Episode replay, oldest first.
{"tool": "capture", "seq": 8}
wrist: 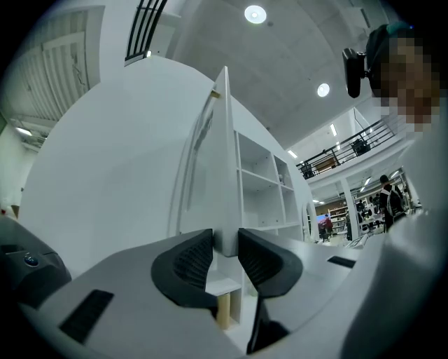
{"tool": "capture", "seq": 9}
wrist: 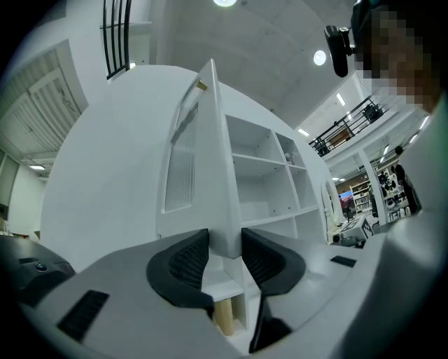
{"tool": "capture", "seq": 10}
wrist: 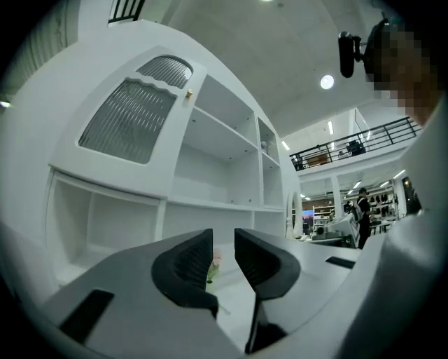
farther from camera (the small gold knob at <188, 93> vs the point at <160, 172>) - The small gold knob at <188, 93>.
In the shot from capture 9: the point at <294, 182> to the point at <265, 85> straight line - 4.97 m.
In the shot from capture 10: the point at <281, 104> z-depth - 3.90 m.
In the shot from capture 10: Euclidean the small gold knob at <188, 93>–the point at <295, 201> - 1.98 m.
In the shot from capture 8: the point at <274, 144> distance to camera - 1.77 m.
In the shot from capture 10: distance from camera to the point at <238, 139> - 0.50 m.
